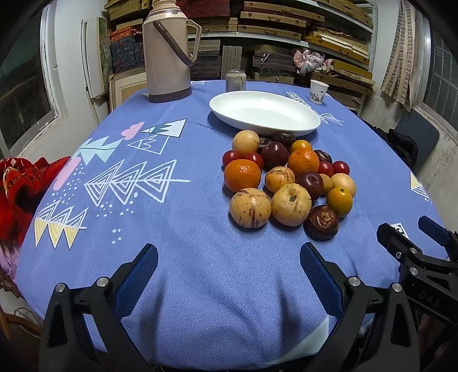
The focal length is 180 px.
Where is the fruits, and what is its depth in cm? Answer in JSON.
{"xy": [286, 177], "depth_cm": 20.2}
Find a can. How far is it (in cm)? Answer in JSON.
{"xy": [236, 81], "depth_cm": 45.5}
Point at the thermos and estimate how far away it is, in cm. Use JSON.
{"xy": [167, 54], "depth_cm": 37.9}
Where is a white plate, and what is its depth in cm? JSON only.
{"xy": [265, 114], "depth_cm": 39.4}
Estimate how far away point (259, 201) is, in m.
0.173
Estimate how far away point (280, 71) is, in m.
1.195
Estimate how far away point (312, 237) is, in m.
0.179
